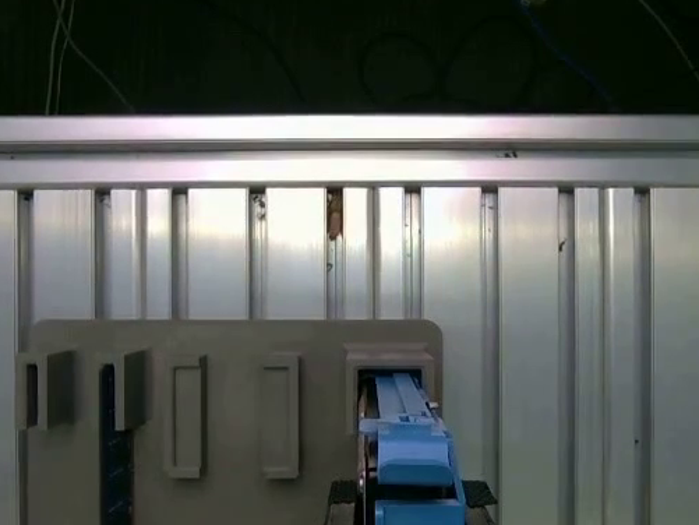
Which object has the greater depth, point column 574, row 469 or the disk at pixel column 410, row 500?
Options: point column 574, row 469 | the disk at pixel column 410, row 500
point column 574, row 469
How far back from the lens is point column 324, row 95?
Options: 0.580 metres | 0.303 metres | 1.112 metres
1.112 metres
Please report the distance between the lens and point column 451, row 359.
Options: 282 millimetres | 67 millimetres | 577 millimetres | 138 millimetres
282 millimetres
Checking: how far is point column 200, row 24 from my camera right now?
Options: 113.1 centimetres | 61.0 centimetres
113.1 centimetres
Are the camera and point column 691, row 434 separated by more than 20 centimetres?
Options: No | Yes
Yes
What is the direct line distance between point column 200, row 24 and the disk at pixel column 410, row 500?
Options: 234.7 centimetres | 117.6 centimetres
117.6 centimetres
